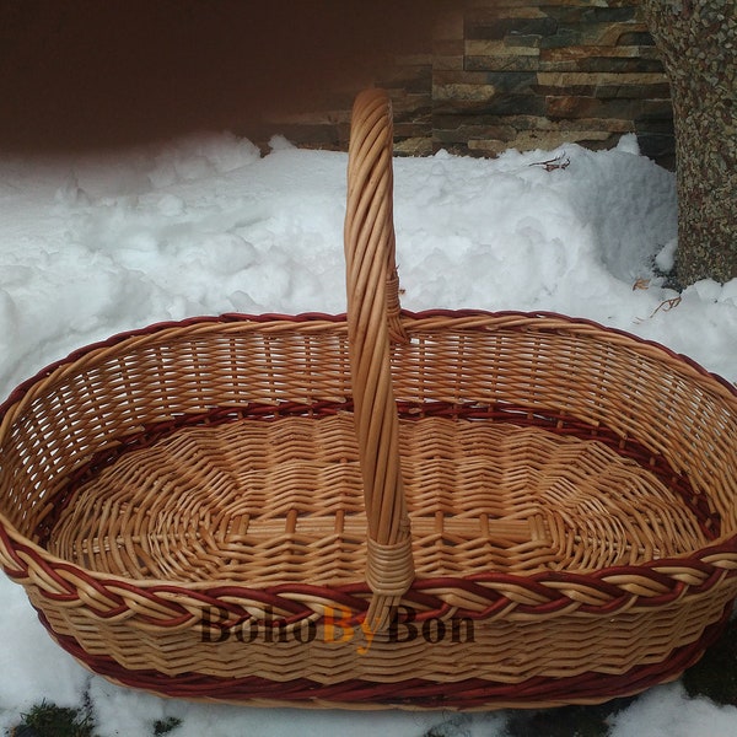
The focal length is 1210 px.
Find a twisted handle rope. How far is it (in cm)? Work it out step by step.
Location: (375, 348)
Opposite edges: (367, 90), (386, 624)
Size in pixels = √((386 - 367)² + (624 - 90)²) = 534 px
Physical size ≈ 36.0 cm
Distance = focal length × physical size / size in pixels = 1210 × 36.0 / 534 = 81.6 cm
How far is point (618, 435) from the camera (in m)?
1.182
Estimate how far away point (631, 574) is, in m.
0.830
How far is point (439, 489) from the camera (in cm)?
113.0
